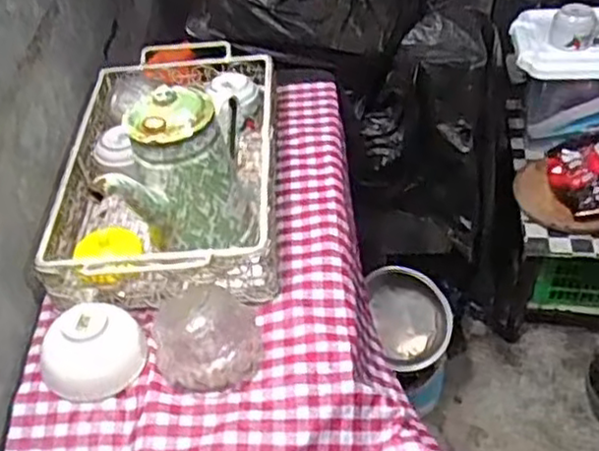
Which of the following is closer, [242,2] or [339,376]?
[339,376]

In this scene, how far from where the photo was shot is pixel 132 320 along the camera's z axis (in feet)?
2.44

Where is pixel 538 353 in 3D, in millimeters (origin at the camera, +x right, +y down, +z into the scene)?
(521, 278, 1560)

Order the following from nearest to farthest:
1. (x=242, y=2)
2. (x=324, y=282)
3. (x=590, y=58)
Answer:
(x=324, y=282) → (x=242, y=2) → (x=590, y=58)

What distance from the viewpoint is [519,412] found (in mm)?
1457

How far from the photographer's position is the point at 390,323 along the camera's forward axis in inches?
55.25

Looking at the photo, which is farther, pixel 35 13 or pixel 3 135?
pixel 35 13

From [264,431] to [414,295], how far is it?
784mm

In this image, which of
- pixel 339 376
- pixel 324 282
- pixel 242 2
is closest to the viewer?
pixel 339 376

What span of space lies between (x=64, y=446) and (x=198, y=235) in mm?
250

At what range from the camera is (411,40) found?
1124 mm

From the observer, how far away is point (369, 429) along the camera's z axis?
2.256 feet

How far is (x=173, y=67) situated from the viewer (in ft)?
3.26

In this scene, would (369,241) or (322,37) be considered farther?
(369,241)

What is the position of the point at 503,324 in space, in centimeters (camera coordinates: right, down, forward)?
(45.6, 22.1, 159.9)

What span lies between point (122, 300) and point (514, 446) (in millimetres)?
953

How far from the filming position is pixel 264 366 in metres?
0.72

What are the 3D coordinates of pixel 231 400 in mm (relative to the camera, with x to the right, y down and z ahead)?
(-67, 171, 693)

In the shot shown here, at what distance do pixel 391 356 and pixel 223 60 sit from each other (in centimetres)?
70.4

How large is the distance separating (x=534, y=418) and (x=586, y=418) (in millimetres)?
103

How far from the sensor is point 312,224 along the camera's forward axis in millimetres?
844

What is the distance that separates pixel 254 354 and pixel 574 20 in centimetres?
96.3

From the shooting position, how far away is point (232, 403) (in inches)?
27.18
